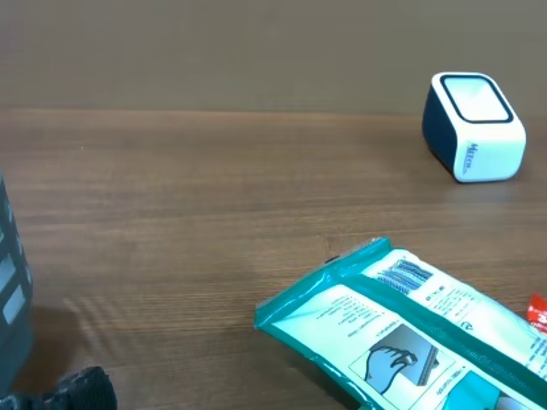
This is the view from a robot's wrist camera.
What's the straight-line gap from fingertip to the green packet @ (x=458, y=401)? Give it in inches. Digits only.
5.8
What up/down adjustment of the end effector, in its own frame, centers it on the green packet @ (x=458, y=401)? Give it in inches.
3.9 down
